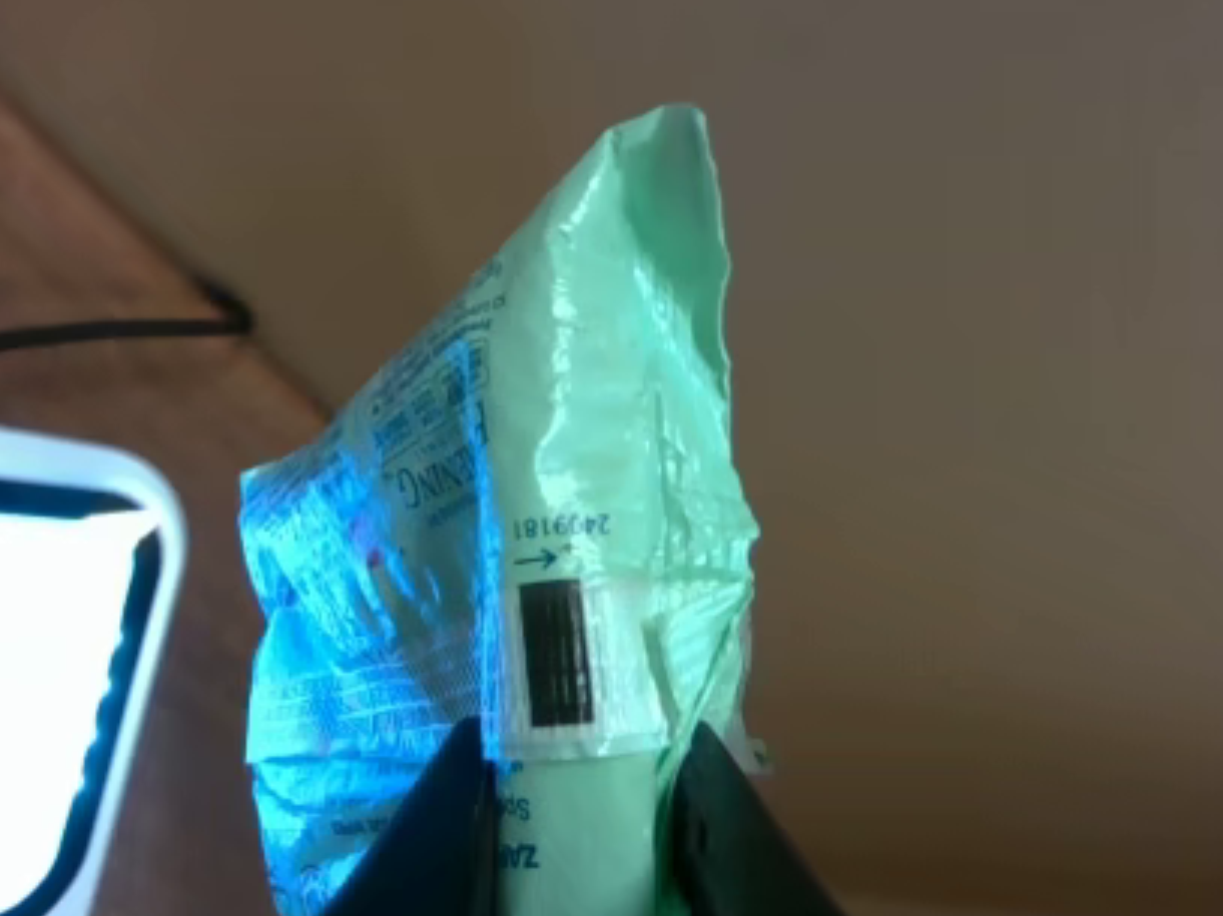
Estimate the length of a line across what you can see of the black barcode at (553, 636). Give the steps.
True span ≈ 1.1 cm
Opposite edges: (548, 580), (563, 724)
Span in the image = √((563 − 548)² + (724 − 580)²) = 145 px
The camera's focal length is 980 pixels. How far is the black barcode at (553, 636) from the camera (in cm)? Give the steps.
Depth = focal length × true span ÷ span in the image = 980 × 1.1 ÷ 145 = 7.4 cm
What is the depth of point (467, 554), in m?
0.095
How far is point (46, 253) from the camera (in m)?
0.271
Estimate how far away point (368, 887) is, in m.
0.062
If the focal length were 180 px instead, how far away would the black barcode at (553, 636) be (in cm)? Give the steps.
Depth = focal length × true span ÷ span in the image = 180 × 1.1 ÷ 145 = 1.4 cm
